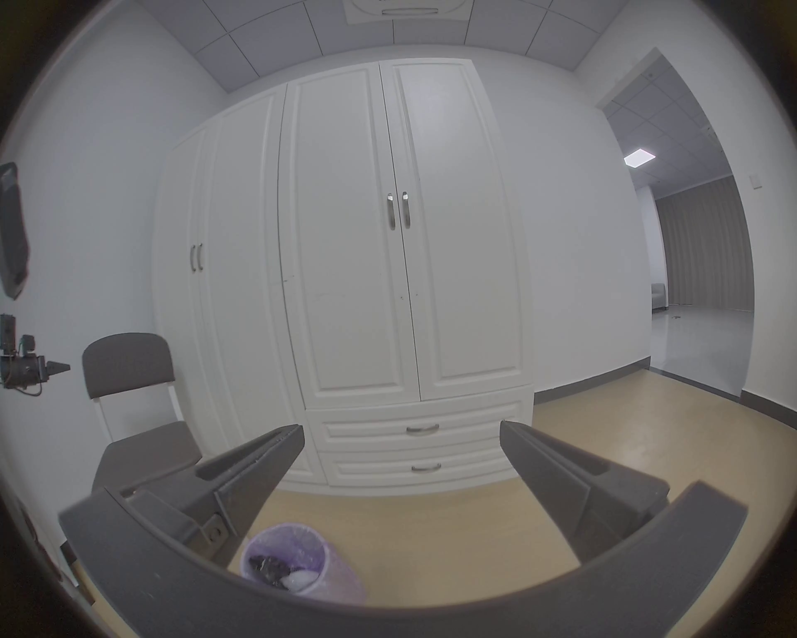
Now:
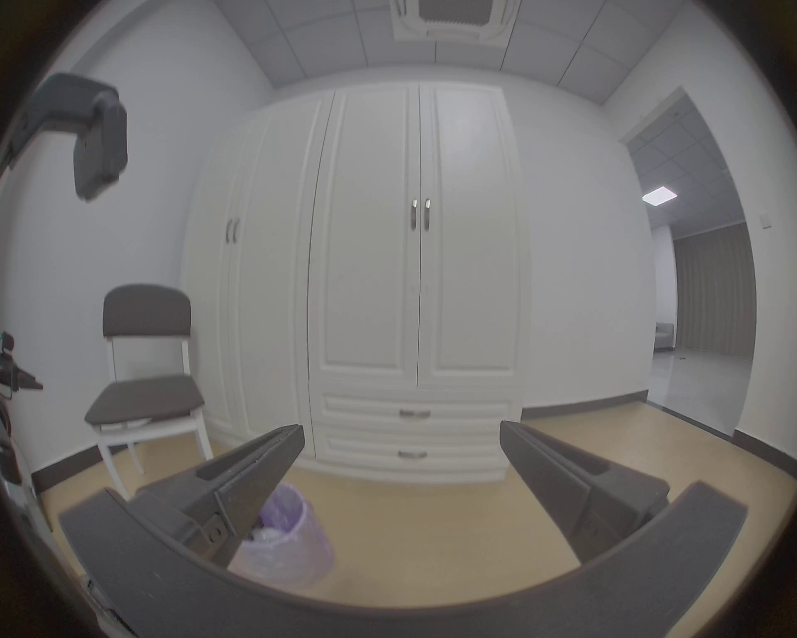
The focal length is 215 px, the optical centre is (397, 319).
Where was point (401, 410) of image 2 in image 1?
[408, 427]
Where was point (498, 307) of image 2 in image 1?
[498, 303]
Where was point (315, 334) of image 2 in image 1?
[302, 361]
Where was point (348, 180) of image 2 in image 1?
[311, 182]
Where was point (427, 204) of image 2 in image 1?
[405, 198]
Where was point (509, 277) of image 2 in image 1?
[506, 268]
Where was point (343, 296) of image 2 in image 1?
[326, 315]
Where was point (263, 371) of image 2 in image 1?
[256, 406]
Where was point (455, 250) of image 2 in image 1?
[443, 246]
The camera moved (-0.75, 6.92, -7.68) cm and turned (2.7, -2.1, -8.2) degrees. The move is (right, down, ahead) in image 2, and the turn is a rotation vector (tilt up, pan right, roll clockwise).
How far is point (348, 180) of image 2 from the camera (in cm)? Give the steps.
Same point in image 1: (311, 182)
Lens distortion: too large to triangulate
Depth ≈ 71.2 cm
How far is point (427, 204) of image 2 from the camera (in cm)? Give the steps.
Same point in image 1: (405, 198)
Lens distortion: too large to triangulate
Depth ≈ 69.6 cm
